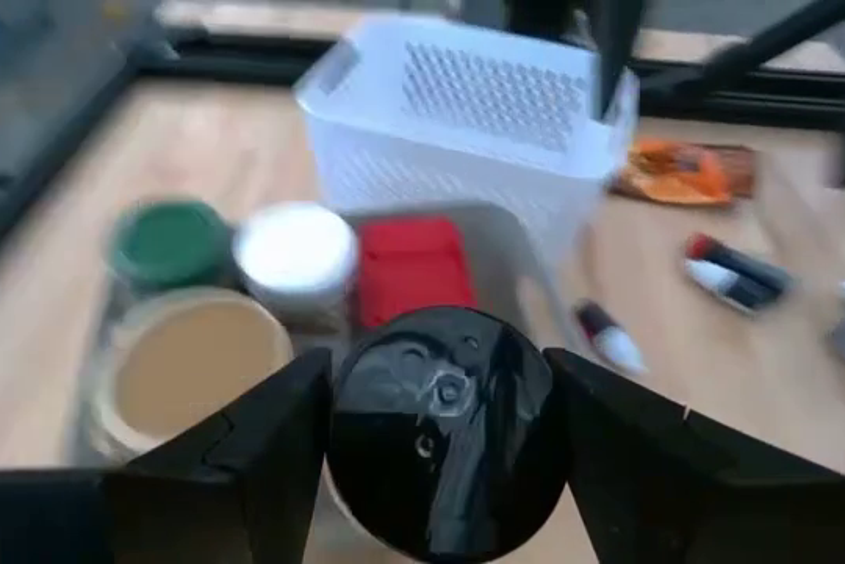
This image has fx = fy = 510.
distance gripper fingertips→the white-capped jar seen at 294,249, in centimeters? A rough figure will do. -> 10
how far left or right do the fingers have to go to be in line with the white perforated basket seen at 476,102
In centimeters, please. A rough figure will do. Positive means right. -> 6
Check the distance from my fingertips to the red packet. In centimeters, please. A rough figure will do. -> 11
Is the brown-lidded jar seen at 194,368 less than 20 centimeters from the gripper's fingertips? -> Yes
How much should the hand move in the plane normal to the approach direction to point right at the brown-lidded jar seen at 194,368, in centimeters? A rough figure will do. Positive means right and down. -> (-7, 2)
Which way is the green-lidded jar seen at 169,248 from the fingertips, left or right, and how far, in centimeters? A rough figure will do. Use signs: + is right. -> -10
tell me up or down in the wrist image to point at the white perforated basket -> up
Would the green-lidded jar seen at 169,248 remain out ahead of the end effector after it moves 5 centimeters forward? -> Yes
